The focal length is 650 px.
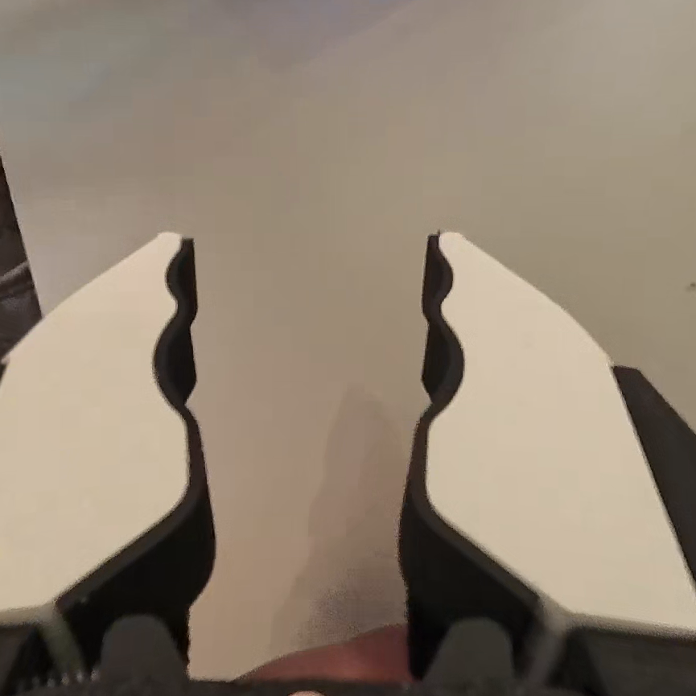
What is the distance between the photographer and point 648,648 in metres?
0.06

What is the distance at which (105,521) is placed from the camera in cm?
7.0

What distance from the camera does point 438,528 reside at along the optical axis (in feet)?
0.24

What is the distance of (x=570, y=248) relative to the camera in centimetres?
21.1

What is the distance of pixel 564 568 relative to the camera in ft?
0.23

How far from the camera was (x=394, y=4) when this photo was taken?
305mm

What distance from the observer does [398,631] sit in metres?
0.16

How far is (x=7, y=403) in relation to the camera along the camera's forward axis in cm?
8.3

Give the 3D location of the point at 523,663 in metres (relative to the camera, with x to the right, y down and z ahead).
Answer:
(0.018, 0.032, 0.071)

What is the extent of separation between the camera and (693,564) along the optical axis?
0.230 ft
